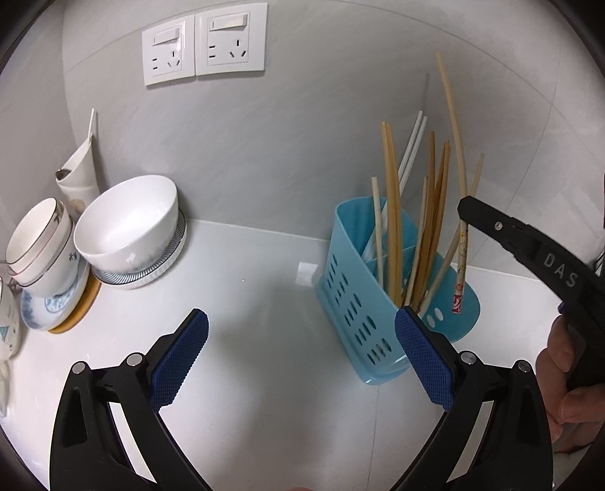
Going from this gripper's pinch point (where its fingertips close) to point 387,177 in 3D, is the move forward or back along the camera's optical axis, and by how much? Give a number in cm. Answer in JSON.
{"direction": "forward", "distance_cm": 4.0}

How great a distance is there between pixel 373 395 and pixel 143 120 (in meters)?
0.47

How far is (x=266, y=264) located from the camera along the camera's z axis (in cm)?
32.6

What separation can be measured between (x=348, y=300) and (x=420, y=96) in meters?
0.24

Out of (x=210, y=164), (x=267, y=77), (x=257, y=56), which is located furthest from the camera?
(x=210, y=164)

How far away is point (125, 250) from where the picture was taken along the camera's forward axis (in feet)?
0.71

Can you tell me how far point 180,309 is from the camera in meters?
0.26

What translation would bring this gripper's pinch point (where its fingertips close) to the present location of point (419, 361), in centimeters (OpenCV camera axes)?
(5.0, 1.2, -5.1)

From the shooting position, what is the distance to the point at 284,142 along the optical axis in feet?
0.86

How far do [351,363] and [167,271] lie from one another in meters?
0.28

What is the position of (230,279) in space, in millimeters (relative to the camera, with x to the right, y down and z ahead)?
(-95, 41, 303)

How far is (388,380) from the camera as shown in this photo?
8.75 inches

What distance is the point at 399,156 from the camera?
249 mm

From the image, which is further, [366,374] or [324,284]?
[324,284]

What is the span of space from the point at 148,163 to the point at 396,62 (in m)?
0.37

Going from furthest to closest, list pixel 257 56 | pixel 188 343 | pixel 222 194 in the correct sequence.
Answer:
pixel 222 194
pixel 257 56
pixel 188 343

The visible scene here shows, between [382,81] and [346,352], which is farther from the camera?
[346,352]

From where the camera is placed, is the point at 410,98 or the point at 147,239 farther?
the point at 147,239

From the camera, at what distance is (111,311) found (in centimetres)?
24.0

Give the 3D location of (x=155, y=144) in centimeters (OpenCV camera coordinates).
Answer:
(-21.8, -15.6, 27.4)

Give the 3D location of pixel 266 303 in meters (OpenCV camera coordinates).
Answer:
(-0.042, 0.069, 0.285)

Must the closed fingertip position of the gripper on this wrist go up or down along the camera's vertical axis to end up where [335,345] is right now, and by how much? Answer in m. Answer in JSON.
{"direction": "down", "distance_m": 0.078}

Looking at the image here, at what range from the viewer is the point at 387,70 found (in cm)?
17.9

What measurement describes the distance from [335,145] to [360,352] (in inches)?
9.32

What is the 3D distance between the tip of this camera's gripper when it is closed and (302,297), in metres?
0.17

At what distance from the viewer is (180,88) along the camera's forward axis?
212 millimetres

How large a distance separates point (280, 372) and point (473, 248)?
1.219 feet
